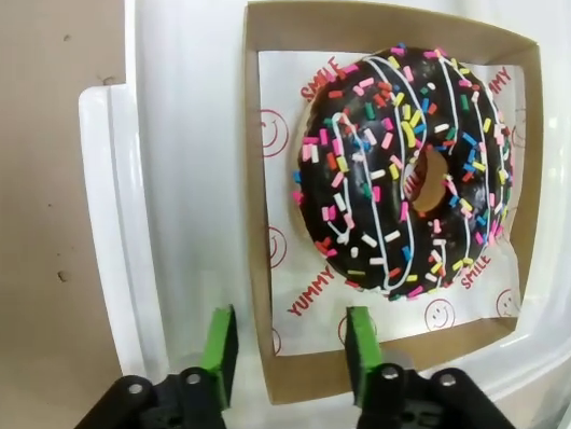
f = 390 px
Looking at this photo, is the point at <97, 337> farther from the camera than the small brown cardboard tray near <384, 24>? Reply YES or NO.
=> YES.
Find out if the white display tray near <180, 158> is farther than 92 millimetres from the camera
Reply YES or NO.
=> YES.
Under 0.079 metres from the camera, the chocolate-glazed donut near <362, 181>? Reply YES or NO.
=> NO.
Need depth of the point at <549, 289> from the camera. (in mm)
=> 206
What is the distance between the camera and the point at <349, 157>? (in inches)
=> 4.6
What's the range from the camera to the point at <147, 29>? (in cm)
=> 12.1
